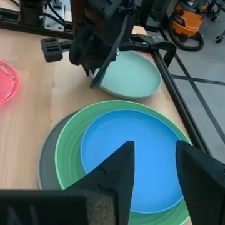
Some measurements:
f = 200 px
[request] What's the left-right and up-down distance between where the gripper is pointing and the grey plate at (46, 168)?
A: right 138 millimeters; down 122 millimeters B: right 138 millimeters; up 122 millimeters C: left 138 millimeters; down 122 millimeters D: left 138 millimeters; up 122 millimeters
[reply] C
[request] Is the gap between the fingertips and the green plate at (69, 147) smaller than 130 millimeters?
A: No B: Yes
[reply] A
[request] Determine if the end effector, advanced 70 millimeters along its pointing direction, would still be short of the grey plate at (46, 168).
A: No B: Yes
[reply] B
